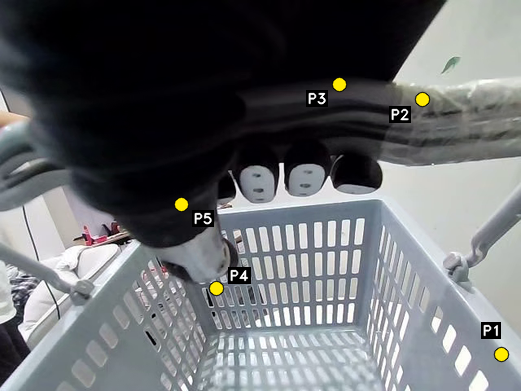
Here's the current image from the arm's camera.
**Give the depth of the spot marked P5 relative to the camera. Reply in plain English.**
Approximately 6 cm.

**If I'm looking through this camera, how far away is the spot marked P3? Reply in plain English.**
Around 7 cm.

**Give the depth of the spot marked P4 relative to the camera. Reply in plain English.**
Approximately 32 cm.

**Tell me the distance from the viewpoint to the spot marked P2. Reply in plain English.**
Maybe 7 cm.

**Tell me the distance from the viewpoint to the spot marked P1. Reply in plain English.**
Close to 9 cm.

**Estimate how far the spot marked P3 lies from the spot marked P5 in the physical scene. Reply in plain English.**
Best guess: 6 cm.

